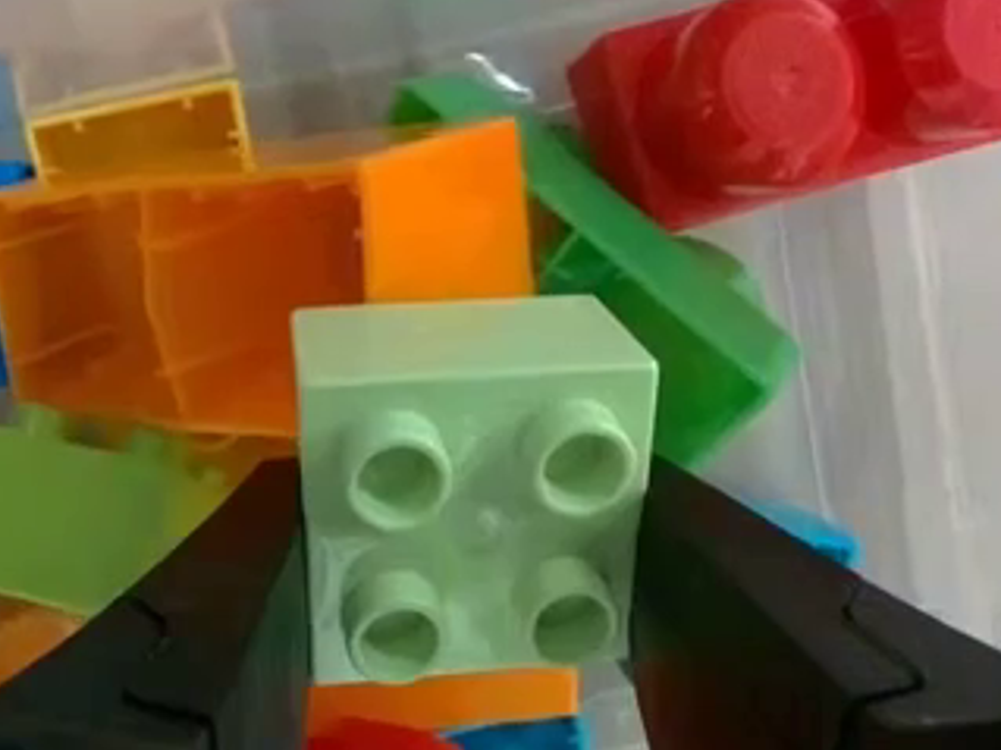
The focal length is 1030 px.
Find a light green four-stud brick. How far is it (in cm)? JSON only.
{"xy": [478, 522], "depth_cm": 9.4}
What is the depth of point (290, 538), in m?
0.09
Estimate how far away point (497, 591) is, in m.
0.10
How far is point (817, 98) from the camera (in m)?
0.14
